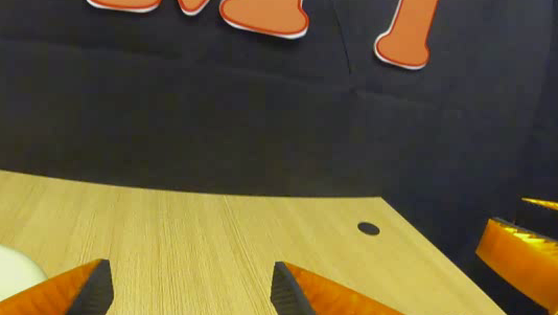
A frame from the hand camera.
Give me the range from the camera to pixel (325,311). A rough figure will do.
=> 113 mm, roughly.
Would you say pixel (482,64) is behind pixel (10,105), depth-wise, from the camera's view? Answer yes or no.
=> yes
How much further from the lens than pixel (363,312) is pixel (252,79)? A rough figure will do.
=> Close to 458 mm.
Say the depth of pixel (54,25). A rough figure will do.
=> About 394 mm.
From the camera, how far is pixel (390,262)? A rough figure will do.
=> Its depth is about 618 mm.
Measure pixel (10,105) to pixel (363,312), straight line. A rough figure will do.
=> About 617 mm.
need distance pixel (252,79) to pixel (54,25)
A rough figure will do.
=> approx 351 mm
